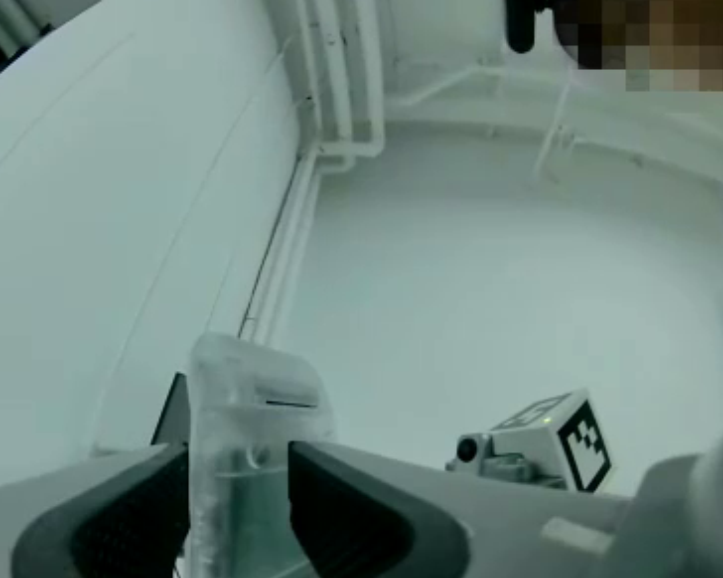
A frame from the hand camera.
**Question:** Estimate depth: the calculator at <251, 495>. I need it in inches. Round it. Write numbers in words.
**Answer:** Four inches.

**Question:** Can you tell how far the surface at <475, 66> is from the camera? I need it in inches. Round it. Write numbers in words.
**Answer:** Seventy-three inches.

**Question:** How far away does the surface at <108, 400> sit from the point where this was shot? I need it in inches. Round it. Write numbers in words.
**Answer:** Eighteen inches.

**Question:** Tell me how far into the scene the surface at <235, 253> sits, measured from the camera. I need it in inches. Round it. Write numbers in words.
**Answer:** Forty inches.

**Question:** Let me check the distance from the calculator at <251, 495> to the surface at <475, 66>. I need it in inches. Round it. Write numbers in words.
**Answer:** Ninety-nine inches.

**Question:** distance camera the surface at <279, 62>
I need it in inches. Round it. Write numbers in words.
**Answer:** Forty-nine inches.

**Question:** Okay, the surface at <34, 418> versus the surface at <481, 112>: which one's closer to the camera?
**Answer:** The surface at <34, 418>.

